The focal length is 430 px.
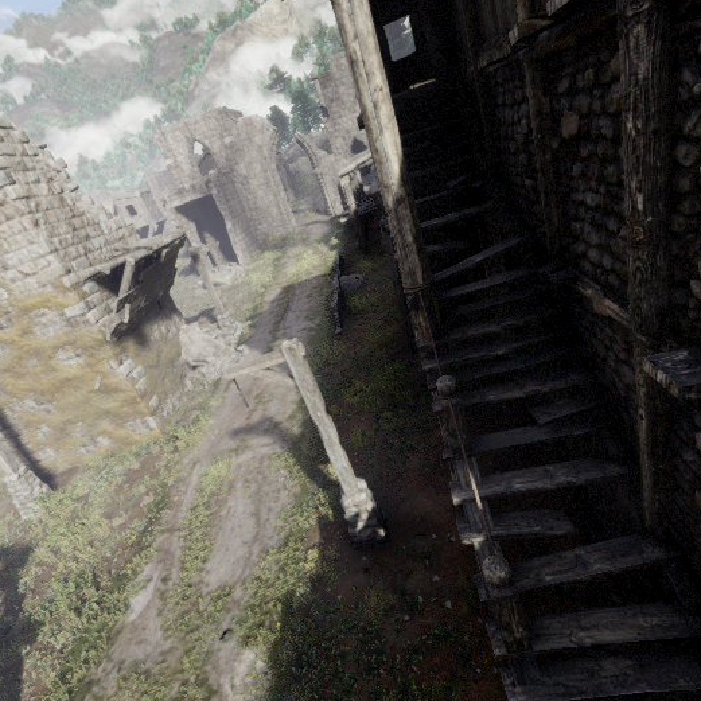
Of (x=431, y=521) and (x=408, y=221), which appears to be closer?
(x=408, y=221)

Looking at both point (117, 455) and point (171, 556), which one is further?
point (117, 455)

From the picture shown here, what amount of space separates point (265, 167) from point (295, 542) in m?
31.6

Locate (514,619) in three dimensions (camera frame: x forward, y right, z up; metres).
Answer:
(4.82, 1.77, -2.89)

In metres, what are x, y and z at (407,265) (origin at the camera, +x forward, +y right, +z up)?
(6.47, 0.85, 1.30)

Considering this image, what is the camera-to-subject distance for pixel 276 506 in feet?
36.5

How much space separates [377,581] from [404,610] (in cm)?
79

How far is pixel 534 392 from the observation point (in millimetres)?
6248

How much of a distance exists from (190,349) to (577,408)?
17148 millimetres

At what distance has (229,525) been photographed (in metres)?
11.1

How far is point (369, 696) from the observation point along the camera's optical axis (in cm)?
710

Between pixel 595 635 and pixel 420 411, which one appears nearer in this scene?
pixel 595 635

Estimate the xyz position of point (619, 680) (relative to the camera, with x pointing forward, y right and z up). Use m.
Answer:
(4.84, 2.89, -3.52)

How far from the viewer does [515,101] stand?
245 inches

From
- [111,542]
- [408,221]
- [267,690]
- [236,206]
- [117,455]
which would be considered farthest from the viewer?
[236,206]

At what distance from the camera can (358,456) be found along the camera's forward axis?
11.8 meters

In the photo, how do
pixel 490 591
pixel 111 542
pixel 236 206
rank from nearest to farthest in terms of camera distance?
pixel 490 591 < pixel 111 542 < pixel 236 206

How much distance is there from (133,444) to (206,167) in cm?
3759

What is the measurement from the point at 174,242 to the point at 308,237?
54.1 feet

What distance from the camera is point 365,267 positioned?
79.8ft

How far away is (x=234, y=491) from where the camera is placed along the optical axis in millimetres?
12128

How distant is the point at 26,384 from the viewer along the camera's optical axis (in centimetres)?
1493

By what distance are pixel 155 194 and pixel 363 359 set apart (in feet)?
238
